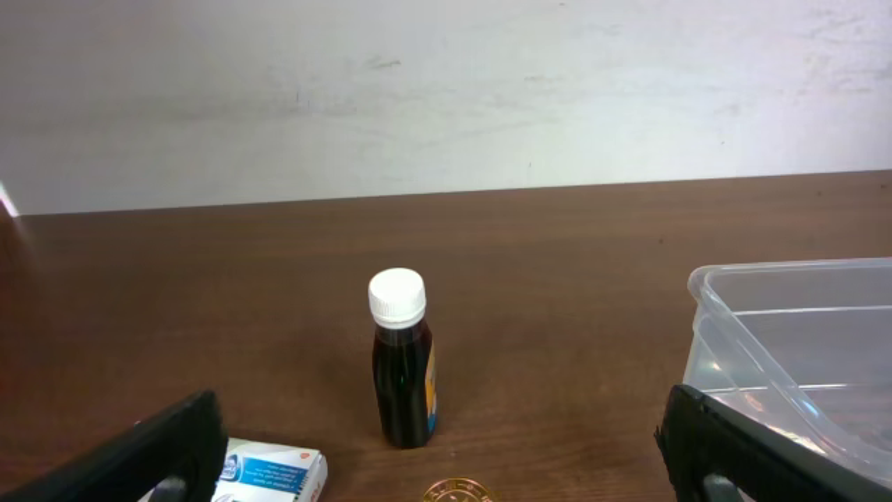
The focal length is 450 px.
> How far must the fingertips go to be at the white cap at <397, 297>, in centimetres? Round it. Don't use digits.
Fourteen centimetres.
